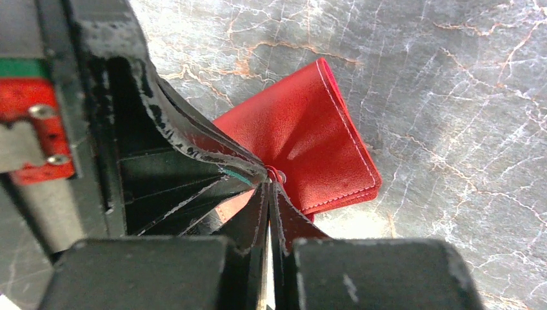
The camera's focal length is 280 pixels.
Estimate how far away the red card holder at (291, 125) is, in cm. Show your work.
Actual span ≈ 7.4 cm
Edges: (267, 88), (334, 208)
Span in the image = sqrt((334 - 267)^2 + (208 - 88)^2) = 137 px
Distance = focal length * actual span / span in the image = 280 * 7.4 / 137 = 15.1 cm
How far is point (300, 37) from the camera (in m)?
0.151
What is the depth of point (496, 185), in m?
0.128
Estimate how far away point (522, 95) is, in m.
0.116
